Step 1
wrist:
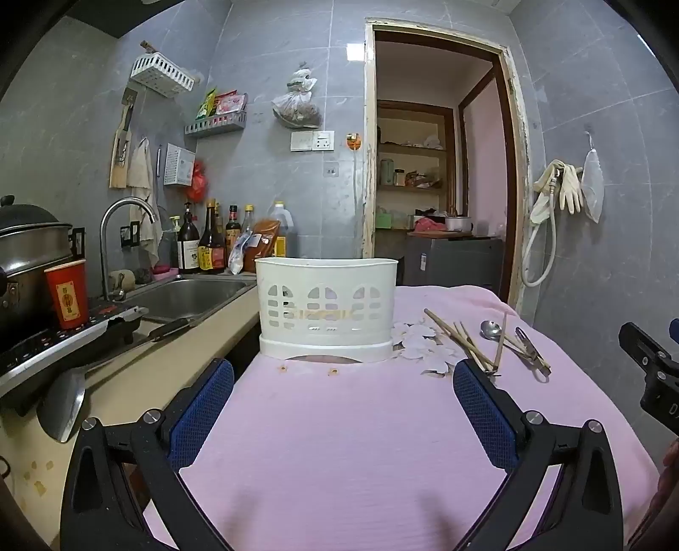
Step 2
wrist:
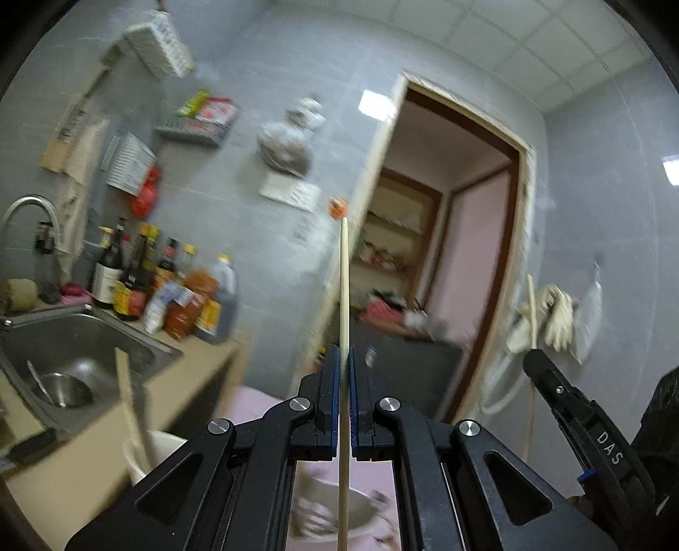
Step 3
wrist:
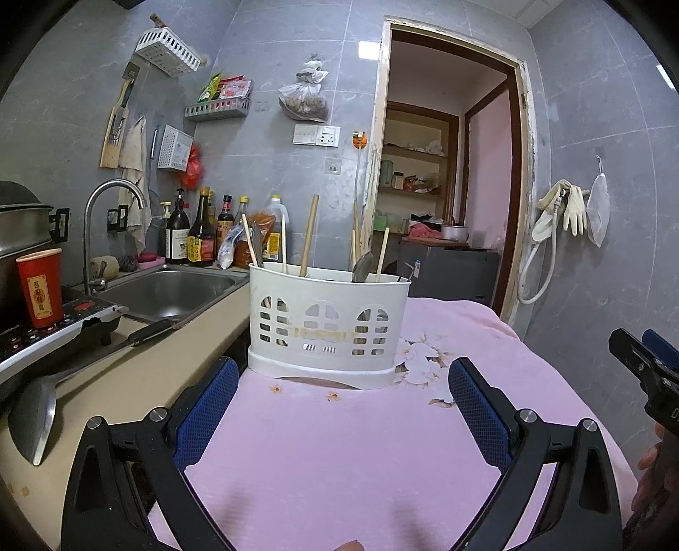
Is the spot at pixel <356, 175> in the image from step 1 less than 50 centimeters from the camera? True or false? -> false
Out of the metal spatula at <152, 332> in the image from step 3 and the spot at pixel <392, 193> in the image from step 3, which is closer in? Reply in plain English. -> Comparing the metal spatula at <152, 332> in the image from step 3 with the spot at pixel <392, 193> in the image from step 3, the nearer to the camera is the metal spatula at <152, 332> in the image from step 3.
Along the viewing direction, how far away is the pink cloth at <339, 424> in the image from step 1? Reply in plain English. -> In camera coordinates, the pink cloth at <339, 424> in the image from step 1 has a depth of 21.8 centimeters.
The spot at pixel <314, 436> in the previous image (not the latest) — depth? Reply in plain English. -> The spot at pixel <314, 436> in the previous image (not the latest) has a depth from the camera of 7.0 centimeters.
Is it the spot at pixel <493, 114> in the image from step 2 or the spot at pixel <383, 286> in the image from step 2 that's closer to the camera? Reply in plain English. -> Of the spot at pixel <493, 114> in the image from step 2 and the spot at pixel <383, 286> in the image from step 2, the lower depth value goes to the spot at pixel <493, 114> in the image from step 2.
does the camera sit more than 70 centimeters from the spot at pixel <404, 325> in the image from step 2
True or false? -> true
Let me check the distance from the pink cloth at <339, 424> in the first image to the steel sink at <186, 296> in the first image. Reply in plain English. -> distance from the pink cloth at <339, 424> in the first image to the steel sink at <186, 296> in the first image is roughly 76.7 centimeters
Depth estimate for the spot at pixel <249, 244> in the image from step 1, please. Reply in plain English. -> The range from the camera to the spot at pixel <249, 244> in the image from step 1 is 87.5 centimeters.
